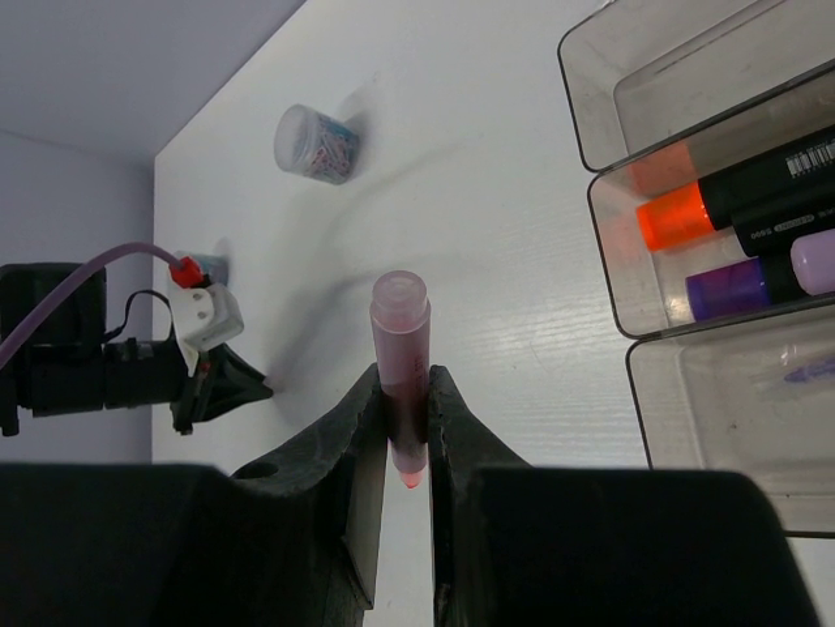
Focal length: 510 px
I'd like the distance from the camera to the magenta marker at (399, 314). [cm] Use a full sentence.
The depth of the magenta marker at (399, 314) is 9.7 centimeters.
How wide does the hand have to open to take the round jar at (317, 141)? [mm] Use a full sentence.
Edge to edge, the round jar at (317, 141) spans 75 millimeters.
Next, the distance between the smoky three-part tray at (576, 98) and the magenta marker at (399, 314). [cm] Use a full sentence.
The smoky three-part tray at (576, 98) and the magenta marker at (399, 314) sit about 20.0 centimeters from each other.
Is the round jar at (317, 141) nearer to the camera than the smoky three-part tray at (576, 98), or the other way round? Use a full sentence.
Weighing the smoky three-part tray at (576, 98) against the round jar at (317, 141) for camera distance, the nearer is the smoky three-part tray.
